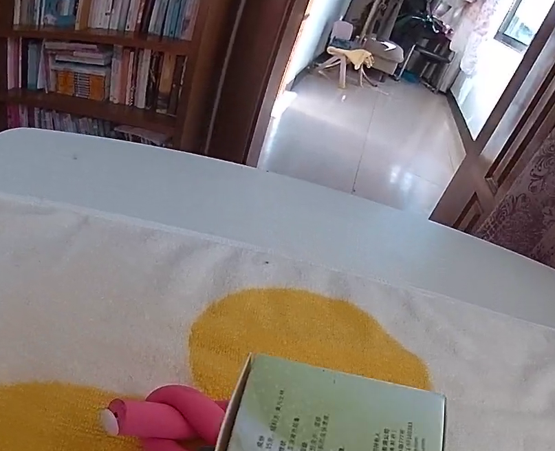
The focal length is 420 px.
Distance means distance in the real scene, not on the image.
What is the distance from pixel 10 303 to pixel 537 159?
602 mm

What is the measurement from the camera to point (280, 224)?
35.4 cm

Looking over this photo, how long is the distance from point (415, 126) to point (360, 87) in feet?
2.225

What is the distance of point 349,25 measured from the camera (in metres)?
3.240

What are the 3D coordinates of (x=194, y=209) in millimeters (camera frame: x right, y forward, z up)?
(-67, 341, 15)

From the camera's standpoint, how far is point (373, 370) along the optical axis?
24.3cm

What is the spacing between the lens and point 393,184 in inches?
85.98

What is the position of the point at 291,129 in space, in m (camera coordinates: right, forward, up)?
(0.073, 2.391, 0.553)

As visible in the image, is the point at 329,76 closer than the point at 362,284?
No

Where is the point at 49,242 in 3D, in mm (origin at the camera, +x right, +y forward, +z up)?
(-160, 268, -2)

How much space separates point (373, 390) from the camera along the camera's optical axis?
91mm

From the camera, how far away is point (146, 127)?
1250 millimetres

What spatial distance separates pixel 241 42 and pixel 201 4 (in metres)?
0.248

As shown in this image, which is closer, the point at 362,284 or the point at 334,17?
the point at 362,284

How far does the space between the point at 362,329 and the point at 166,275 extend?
135 millimetres

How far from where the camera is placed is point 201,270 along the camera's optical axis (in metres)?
0.279

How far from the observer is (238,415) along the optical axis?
8.6 cm

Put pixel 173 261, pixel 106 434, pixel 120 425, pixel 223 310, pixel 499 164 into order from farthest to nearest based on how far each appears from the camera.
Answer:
pixel 499 164, pixel 173 261, pixel 223 310, pixel 106 434, pixel 120 425

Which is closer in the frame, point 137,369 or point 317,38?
point 137,369

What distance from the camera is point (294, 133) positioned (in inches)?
93.09

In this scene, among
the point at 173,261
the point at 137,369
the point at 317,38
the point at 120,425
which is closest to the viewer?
the point at 120,425

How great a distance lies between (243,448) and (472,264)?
1.195 ft

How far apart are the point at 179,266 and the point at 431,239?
0.825ft
